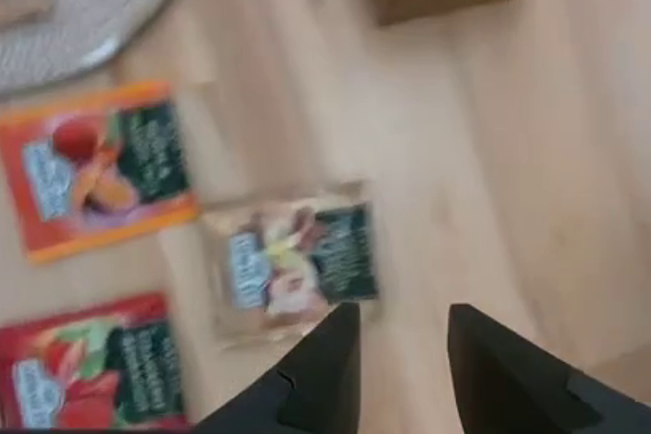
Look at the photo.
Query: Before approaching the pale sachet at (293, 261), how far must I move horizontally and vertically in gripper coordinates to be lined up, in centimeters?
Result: Left 3.9 cm; down 4.2 cm.
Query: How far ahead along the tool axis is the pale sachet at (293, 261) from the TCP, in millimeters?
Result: 123 mm.
